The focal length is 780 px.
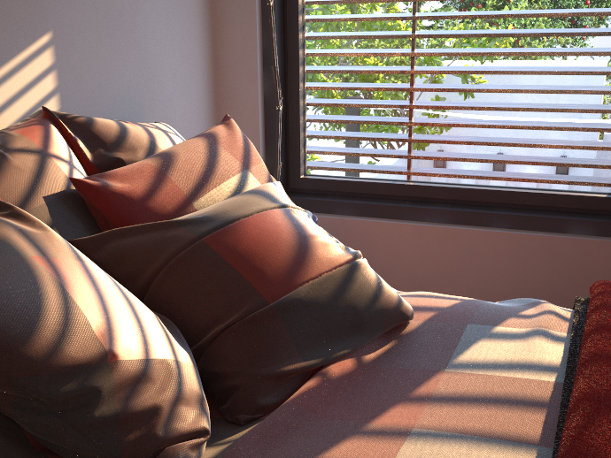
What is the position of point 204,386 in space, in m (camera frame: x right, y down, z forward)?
(-0.23, 0.35, 1.73)

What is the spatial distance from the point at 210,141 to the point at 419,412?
1091 millimetres

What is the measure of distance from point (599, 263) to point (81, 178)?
1979mm

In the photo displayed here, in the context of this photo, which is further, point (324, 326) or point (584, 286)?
point (584, 286)

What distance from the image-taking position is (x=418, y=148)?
3338mm

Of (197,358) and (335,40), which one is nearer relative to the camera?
(197,358)

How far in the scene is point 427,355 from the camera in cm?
177

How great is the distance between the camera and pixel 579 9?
9.81 ft

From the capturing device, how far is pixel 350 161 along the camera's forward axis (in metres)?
3.46

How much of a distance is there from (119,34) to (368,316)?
1478 millimetres

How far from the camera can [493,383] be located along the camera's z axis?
1609 millimetres

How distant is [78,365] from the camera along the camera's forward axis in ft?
4.08

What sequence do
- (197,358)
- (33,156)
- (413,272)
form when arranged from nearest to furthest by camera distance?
(197,358) < (33,156) < (413,272)

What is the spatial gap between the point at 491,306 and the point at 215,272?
0.80 m

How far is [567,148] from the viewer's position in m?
3.13

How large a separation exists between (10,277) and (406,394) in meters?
0.80

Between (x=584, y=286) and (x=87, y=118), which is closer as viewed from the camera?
(x=87, y=118)

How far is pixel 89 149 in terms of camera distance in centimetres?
215

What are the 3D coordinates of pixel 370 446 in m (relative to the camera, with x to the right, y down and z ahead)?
(0.11, 0.38, 1.37)

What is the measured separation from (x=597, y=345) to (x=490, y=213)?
165 cm

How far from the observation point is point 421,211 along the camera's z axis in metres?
3.27

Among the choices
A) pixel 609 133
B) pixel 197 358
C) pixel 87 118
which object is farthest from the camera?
pixel 609 133

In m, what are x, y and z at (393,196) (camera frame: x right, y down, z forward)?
(0.38, -0.14, 3.41)
